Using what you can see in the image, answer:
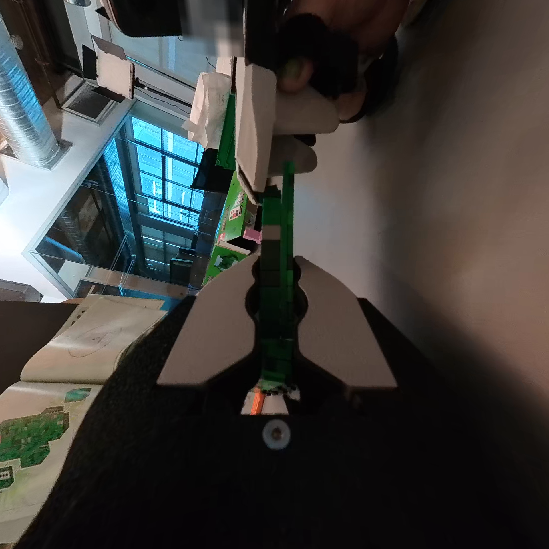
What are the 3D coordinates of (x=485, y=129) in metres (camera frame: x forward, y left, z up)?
(0.097, -0.089, 0.061)

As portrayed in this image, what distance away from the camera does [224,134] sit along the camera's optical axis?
590 mm

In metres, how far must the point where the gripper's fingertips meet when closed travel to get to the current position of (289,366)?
0.09

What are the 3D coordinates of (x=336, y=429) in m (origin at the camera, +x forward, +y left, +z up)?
(0.050, -0.013, -0.034)

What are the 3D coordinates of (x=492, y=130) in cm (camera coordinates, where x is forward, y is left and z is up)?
(9.4, -8.9, 5.9)

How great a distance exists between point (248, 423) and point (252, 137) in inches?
4.75

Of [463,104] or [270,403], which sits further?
[270,403]

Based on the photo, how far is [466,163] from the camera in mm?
101

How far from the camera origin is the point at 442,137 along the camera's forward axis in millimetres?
116

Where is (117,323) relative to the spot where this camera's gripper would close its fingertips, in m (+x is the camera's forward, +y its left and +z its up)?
(0.324, 0.320, -0.109)

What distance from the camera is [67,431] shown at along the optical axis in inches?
12.87

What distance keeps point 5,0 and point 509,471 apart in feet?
14.54

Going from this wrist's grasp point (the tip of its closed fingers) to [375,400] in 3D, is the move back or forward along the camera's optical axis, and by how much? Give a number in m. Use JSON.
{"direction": "back", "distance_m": 0.084}

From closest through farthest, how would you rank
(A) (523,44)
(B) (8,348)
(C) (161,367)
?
(C) (161,367), (A) (523,44), (B) (8,348)

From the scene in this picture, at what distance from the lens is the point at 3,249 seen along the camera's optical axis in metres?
2.17

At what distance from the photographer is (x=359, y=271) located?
0.489ft

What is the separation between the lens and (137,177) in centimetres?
489.5

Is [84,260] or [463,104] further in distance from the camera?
[84,260]

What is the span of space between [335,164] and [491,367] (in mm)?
202

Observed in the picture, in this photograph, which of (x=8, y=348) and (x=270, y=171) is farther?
(x=8, y=348)

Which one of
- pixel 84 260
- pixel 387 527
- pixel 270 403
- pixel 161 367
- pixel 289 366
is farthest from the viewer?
pixel 84 260

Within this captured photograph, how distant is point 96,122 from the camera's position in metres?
3.08

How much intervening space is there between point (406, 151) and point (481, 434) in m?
0.14

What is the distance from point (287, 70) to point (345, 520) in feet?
0.54

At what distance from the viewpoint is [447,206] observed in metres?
0.10

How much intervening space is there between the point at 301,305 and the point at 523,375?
0.234 ft

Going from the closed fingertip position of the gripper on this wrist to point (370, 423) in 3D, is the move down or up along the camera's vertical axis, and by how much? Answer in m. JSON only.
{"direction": "down", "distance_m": 0.043}
